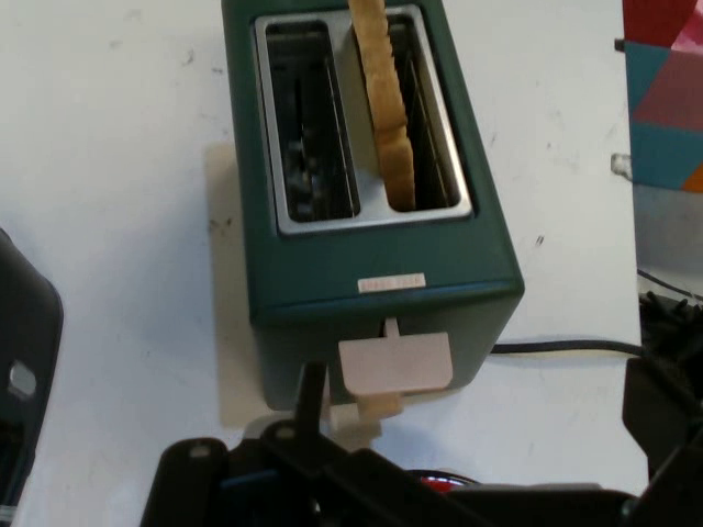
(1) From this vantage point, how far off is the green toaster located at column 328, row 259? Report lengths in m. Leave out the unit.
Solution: 0.306
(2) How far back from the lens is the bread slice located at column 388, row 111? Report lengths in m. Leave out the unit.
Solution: 0.298
